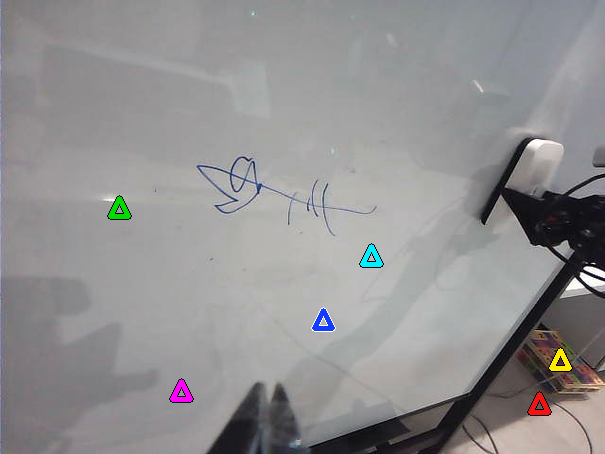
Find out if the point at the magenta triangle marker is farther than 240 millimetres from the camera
yes
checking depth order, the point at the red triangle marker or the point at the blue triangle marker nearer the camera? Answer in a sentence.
That's the point at the blue triangle marker.
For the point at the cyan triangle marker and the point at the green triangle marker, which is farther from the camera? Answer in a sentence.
My answer is the point at the cyan triangle marker.
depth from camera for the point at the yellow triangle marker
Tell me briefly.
Roughly 1686 millimetres.
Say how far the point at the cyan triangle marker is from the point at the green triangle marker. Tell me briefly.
approx 283 millimetres
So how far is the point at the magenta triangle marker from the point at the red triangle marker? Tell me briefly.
Roughly 1522 millimetres in a straight line.
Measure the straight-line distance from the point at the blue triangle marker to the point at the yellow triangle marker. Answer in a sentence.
It's about 1559 millimetres.
